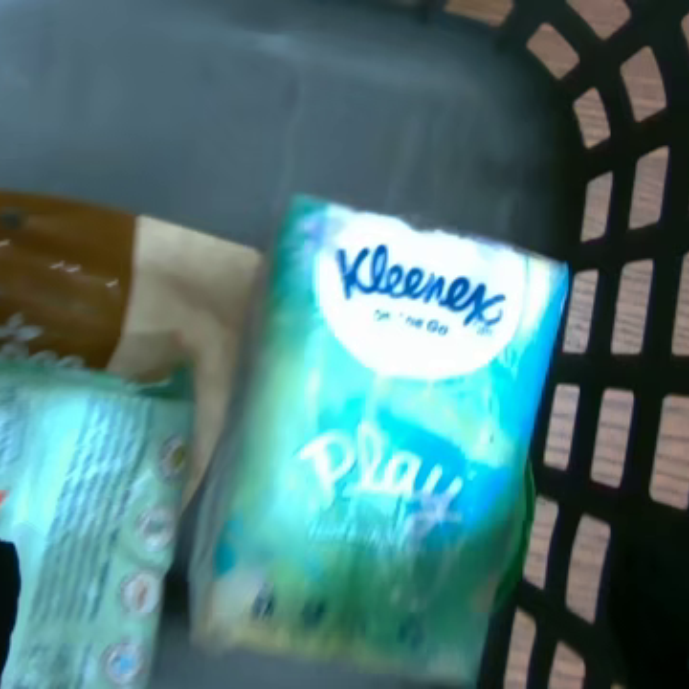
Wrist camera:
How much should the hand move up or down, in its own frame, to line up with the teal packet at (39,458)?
down by 2.0 cm

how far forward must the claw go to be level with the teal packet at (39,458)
5.4 cm

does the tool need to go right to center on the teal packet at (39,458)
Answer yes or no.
no

